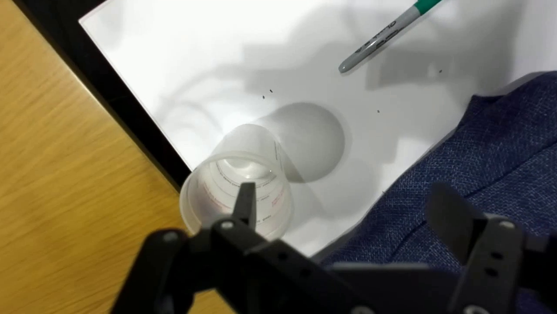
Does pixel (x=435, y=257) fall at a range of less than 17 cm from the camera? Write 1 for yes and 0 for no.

0

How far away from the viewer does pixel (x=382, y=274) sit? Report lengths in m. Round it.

0.09 m

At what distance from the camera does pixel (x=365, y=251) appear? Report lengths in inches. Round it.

14 in

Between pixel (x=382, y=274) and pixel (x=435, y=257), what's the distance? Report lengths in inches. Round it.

12 in

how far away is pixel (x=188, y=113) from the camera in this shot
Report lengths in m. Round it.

0.34 m

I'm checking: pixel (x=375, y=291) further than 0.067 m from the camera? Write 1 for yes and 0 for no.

1

